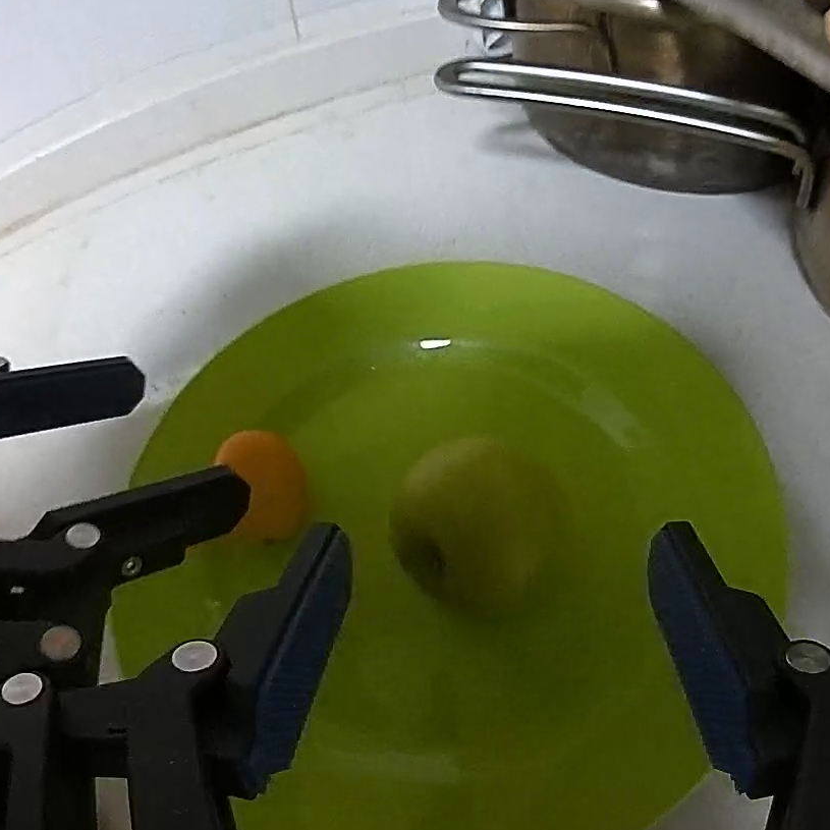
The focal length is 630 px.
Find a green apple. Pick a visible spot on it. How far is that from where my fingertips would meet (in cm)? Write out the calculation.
Where the fingertips would meet: at (505, 537), depth ≈ 12.9 cm
Green apple: at (477, 526), depth ≈ 16.9 cm
Forward = object depth - fingertip depth = 16.9 - 12.9 = 4.0 cm
Right of the fingertips ≈ -0.8 cm
Down from the fingertips ≈ 0.8 cm
Distance = √(forward² + right² + down²) = √(4.0² + (-0.8)² + 0.8²) = 4.2 cm
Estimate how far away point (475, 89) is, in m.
0.247
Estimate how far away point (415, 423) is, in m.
0.225
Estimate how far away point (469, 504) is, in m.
0.171
